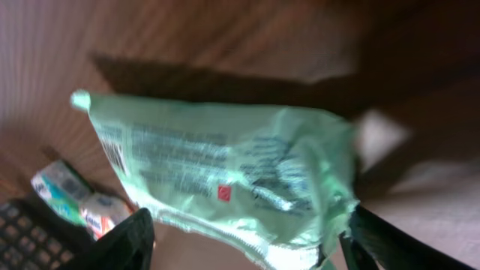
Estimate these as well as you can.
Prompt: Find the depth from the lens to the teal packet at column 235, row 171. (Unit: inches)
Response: The depth is 3.2 in.

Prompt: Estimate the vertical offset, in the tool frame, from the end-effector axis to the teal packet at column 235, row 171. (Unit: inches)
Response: Shift 1.0 in up to line up.

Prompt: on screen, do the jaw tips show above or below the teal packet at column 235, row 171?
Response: The jaw tips appear below the teal packet at column 235, row 171 in the photo.

